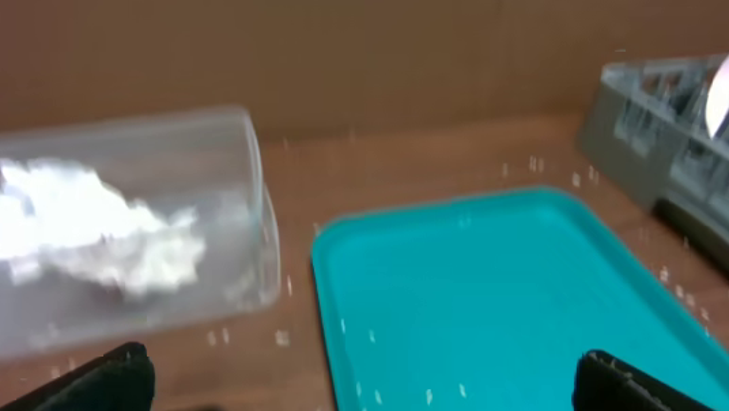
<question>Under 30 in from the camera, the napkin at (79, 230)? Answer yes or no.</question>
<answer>Yes</answer>
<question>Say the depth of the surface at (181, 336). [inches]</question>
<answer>14.8 in</answer>
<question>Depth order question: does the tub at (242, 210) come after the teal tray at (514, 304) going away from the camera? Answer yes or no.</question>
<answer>Yes</answer>
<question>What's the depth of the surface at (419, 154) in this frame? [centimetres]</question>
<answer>60.2 cm</answer>
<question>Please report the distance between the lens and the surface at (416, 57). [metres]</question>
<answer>0.606 m</answer>
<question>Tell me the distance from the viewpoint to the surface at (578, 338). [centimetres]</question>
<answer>36.9 cm</answer>
